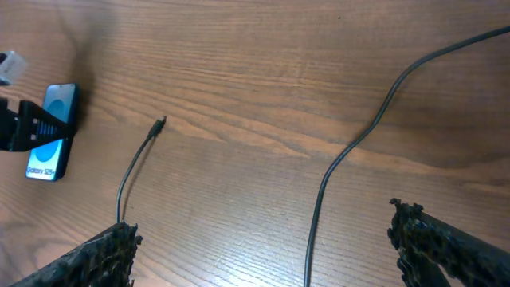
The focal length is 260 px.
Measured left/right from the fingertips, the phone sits 30.7 cm left.
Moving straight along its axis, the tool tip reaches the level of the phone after 26.6 cm.
